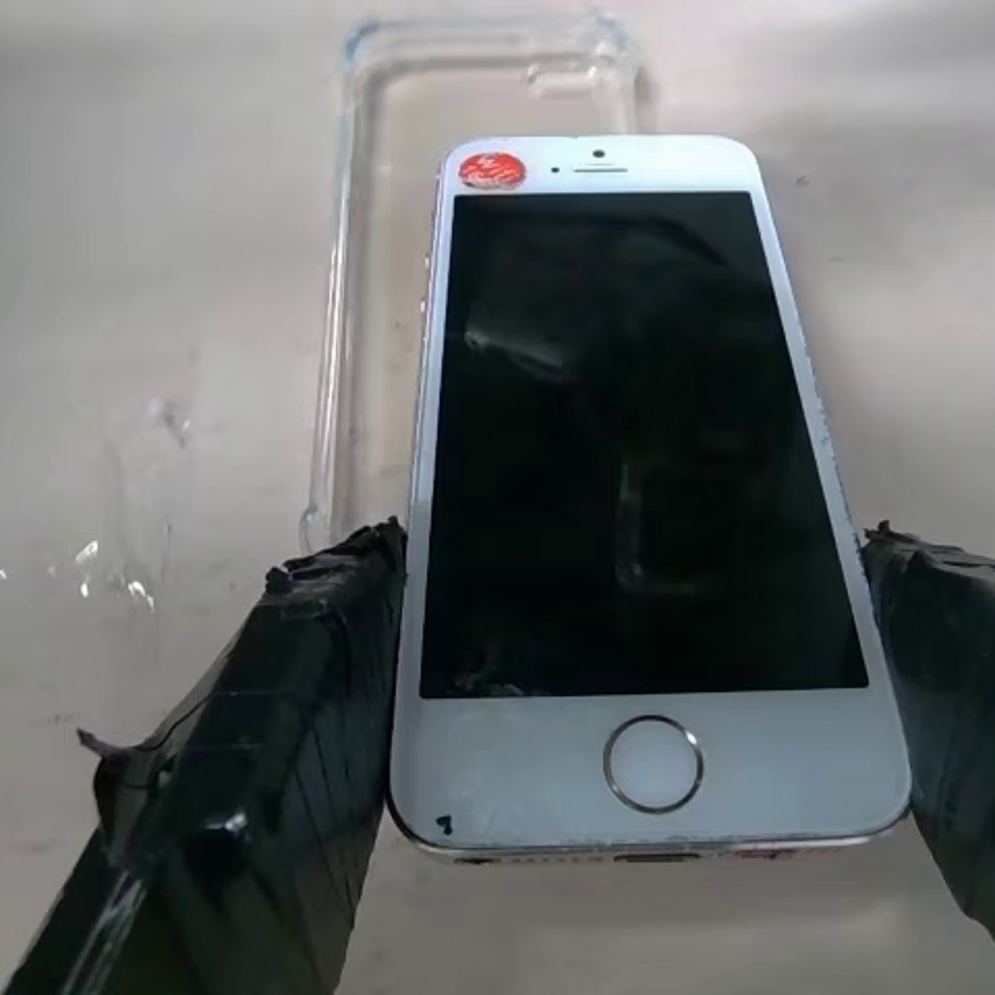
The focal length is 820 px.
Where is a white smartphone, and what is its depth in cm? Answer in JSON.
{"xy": [641, 674], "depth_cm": 8.8}
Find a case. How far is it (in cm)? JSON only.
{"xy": [425, 83], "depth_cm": 16.1}
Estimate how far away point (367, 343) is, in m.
0.136
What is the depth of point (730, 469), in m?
0.104
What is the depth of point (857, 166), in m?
0.152
